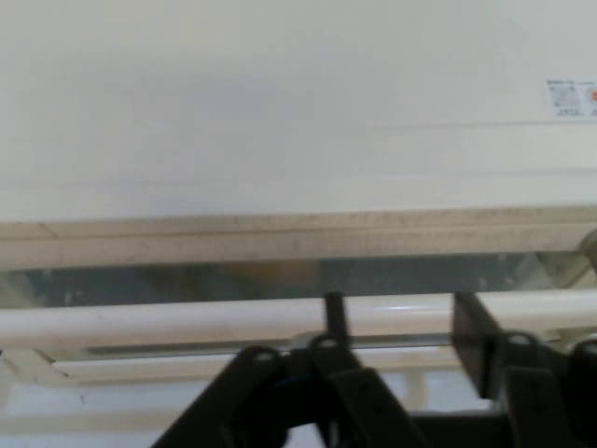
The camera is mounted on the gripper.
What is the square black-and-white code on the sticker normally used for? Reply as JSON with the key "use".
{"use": "being scanned to open a link or read information"}
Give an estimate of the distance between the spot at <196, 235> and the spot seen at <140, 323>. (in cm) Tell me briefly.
About 5.4cm apart.
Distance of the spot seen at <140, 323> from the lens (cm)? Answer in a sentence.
It's 27.4cm away.
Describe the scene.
A dark gripper reaches in from the bottom of a slightly blurry view. Ahead of it are a pale, rounded horizontal bar and a dark, glossy strip beneath a beige edge. A broad, plain white surface fills the upper part, with a small printed sticker at the right.
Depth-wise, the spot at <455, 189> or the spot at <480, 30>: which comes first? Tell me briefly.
The spot at <455, 189>, by the look of it.
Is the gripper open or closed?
The gripper is open, with a gap between its two dark fingers.
